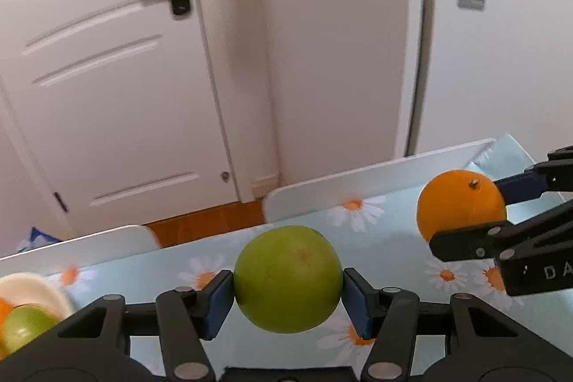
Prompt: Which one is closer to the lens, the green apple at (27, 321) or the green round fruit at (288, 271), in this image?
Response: the green round fruit

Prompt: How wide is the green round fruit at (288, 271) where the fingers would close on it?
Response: I'd put it at 4.4 centimetres.

